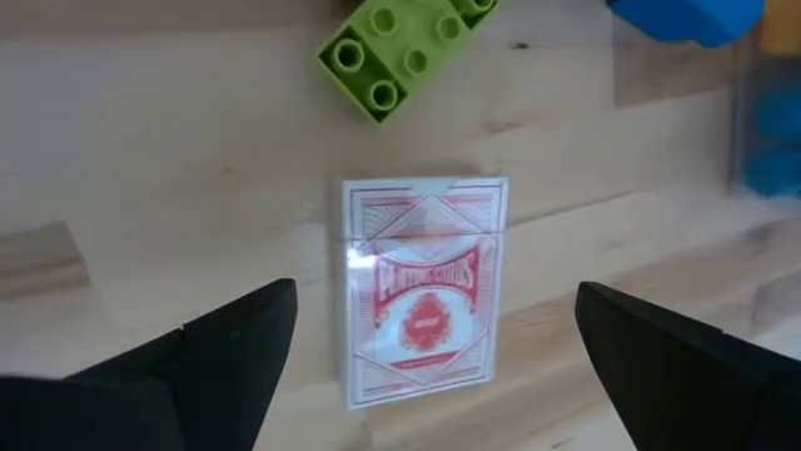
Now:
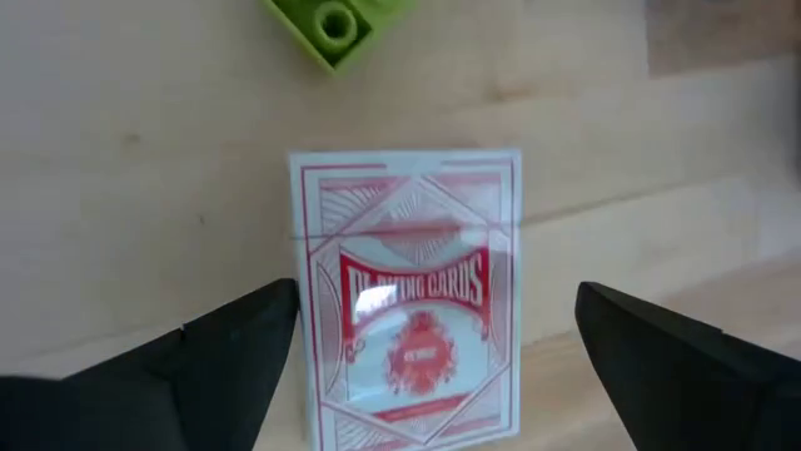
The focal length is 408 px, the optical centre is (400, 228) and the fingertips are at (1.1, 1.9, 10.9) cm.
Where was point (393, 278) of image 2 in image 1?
[410, 269]
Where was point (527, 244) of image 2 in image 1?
[512, 240]
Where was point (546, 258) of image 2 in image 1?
[526, 251]
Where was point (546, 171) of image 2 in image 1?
[529, 184]
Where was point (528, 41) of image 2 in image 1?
[520, 86]
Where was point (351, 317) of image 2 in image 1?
[379, 296]
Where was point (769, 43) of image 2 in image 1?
[709, 77]
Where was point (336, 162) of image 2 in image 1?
[375, 186]
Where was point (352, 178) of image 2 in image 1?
[386, 198]
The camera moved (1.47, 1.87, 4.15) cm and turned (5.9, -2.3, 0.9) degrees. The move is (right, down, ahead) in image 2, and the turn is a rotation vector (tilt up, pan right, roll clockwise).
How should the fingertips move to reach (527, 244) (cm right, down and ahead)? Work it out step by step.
Same point in image 1: (512, 240)
Lens distortion: small
Corrected for the turn = (512, 240) rotated by (-5.9, 2.3, -0.9) degrees = (531, 281)
Parallax in y = 281 − 244 = 37 px
Pixels from centre = 281 − 228 = 53 px
Depth = (focal length × move down − pixels from centre × move ahead) / parallax = (408 × 1.87 − 53 × 4.15) / 37 = (762.96 − 219.95) / 37 = 543.01 / 37 = 14.7 cm
Right of the camera = (x − centre x) × depth / focal length = (527 − 400) × 14.7 / 408 = 4.6 cm
Down from the camera = (y − centre y) × depth / focal length = (244 − 228) × 14.7 / 408 = 0.6 cm
Offset = (right, down, depth) − fingertips = (4.6, 0.6, 14.7) − (1.1, 1.9, 10.9) = (3.5, -1.3, 3.8) cm
Between the fingers? no
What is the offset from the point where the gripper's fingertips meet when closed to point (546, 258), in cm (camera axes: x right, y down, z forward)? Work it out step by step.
Same point in image 1: (526, 251)
Lens distortion: small
Corrected for the turn = (526, 251) rotated by (-5.9, 2.3, -0.9) degrees = (546, 292)
Parallax in y = 292 − 258 = 34 px
Pixels from centre = 292 − 228 = 64 px
Depth = (focal length × move down − pixels from centre × move ahead) / parallax = (408 × 1.87 − 64 × 4.15) / 34 = (762.96 − 265.6) / 34 = 497.36 / 34 = 14.6 cm
Right of the camera = (x − centre x) × depth / focal length = (546 − 400) × 14.6 / 408 = 5.2 cm
Down from the camera = (y − centre y) × depth / focal length = (258 − 228) × 14.6 / 408 = 1.1 cm
Offset = (right, down, depth) − fingertips = (5.2, 1.1, 14.6) − (1.1, 1.9, 10.9) = (4.1, -0.8, 3.7) cm
Between the fingers? no
